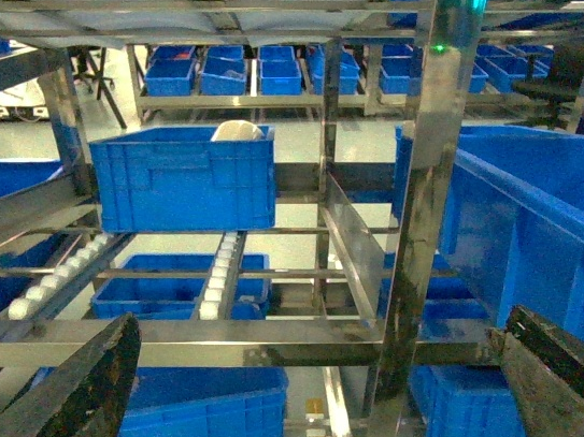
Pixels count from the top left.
Guess how far the point at [222, 431] is from the lens. Tell me briefly.
=> The camera is 70.2 cm from the point at [222, 431].
What's the depth of the point at [352, 29] in this frame? Tell me briefly.
=> Looks like 79.0 cm.
160 cm: is the point at [101, 177] farther than that from the camera? Yes or no?
=> No.
Compute the depth of the point at [90, 267] in camera coordinates. Tell me briefly.
=> Approximately 68.7 cm.
Is the point at [267, 288] nearer to the camera than the point at [232, 229], or the other way round? Tell me briefly.
=> The closer one is the point at [232, 229].
Estimate how far from the lens the point at [127, 40] is. Tell me briefly.
=> About 84.1 cm.
Find the real distance, not the image one, between the point at [222, 431] and the point at [127, 40]. Tell me briefly.
=> 73.8 cm
